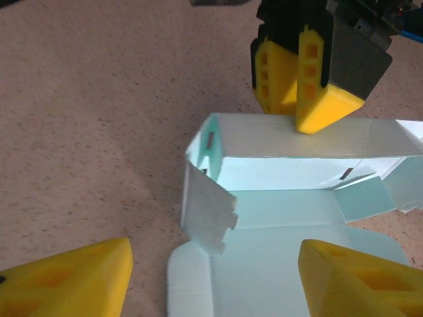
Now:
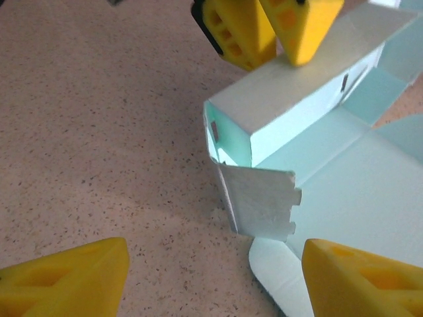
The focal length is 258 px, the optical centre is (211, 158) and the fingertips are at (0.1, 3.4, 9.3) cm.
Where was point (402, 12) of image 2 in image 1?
[414, 144]
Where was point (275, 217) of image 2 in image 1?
[213, 231]
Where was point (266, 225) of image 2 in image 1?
[203, 234]
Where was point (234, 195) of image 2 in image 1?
[190, 194]
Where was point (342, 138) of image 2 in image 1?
[314, 216]
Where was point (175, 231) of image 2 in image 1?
[139, 200]
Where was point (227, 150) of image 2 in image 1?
[211, 160]
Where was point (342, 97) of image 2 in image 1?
[339, 184]
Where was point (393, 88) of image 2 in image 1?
[383, 204]
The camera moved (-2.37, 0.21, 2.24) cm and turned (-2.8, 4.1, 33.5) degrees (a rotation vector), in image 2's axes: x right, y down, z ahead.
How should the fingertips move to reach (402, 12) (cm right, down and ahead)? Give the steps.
Same point in image 1: (414, 144)
Lens distortion: small
Without the rotation = (414, 144) rotated by (2.8, -4.1, -33.5) degrees = (346, 32)
Parallax in x = 346 - 402 = -56 px
Pixels from centre = 346 - 211 = 135 px
Depth = (focal length * move right - pixels from centre * move ahead) / parallax = (258 * (-2.37) - 135 * 2.24) / (-56) = (-611.46 - 302.4) / (-56) = -913.86 / (-56) = 16.3 cm
Right of the camera ~ 12.2 cm
Down from the camera ~ -9.3 cm
From the fingertips = (right, down, depth) - fingertips = (12.2, -9.3, 16.3) - (0.1, 3.4, 9.3) = (12.1, -12.7, 7.0) cm
Would closing now pinch that exact spot? no
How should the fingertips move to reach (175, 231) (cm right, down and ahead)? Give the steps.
Same point in image 1: (139, 200)
Lens distortion: small
Without the rotation = (139, 200) rotated by (2.8, -4.1, -33.5) degrees = (153, 227)
Parallax in x = 153 - 175 = -22 px
Pixels from centre = 153 - 211 = -58 px
Depth = (focal length * move right - pixels from centre * move ahead) / parallax = (258 * (-2.37) - (-58) * 2.24) / (-22) = (-611.46 - (-129.92)) / (-22) = -481.54 / (-22) = 21.9 cm
Right of the camera = (x - centre x) * depth / focal length = (175 - 211) * 21.9 / 258 = -3.1 cm
Down from the camera = (y - centre y) * depth / focal length = (231 - 158) * 21.9 / 258 = 6.2 cm
From the fingertips = (right, down, depth) - fingertips = (-3.1, 6.2, 21.9) - (0.1, 3.4, 9.3) = (-3.2, 2.8, 12.6) cm
Would closing now pinch that exact spot? no
